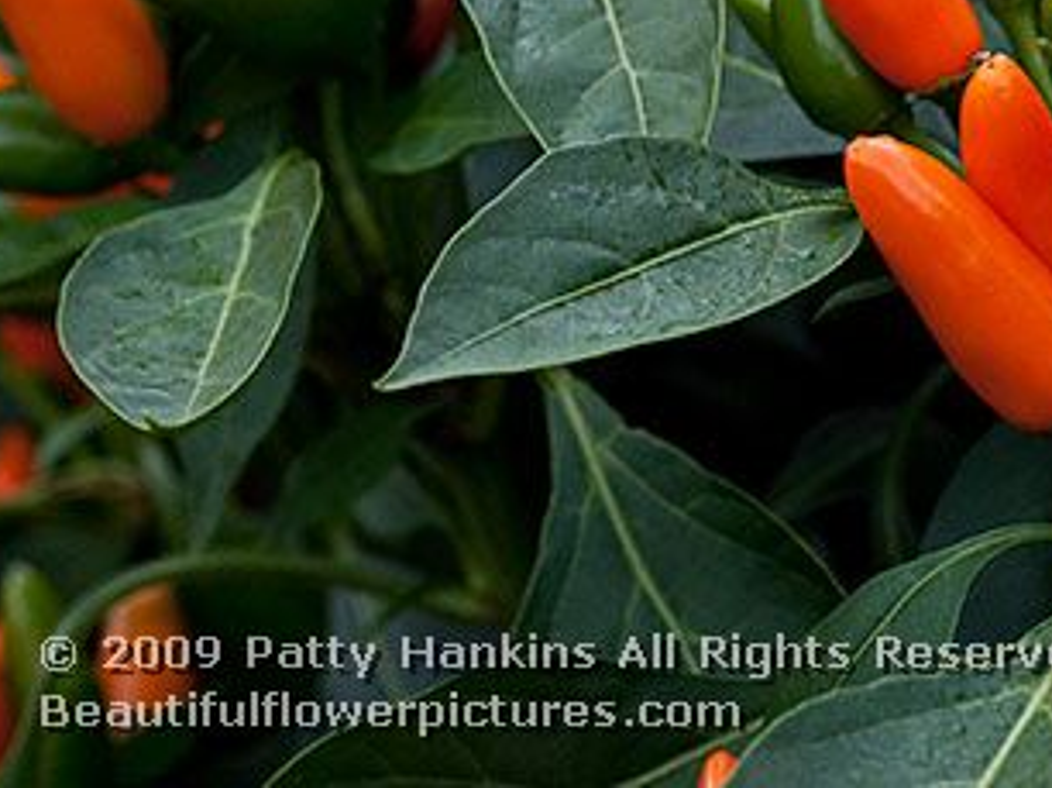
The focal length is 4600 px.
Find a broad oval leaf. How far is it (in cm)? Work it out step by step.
Location: (617, 259)
Endpoints: (410, 321), (844, 197)
Span in the image = sqrt((844 - 410)^2 + (321 - 197)^2) = 451 px
Real span: about 5.5 cm
Depth = focal length * real span / span in the image = 4600 * 5.5 / 451 = 56.1 cm
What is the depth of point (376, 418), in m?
0.67
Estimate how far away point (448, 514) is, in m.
0.71
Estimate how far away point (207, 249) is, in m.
0.60
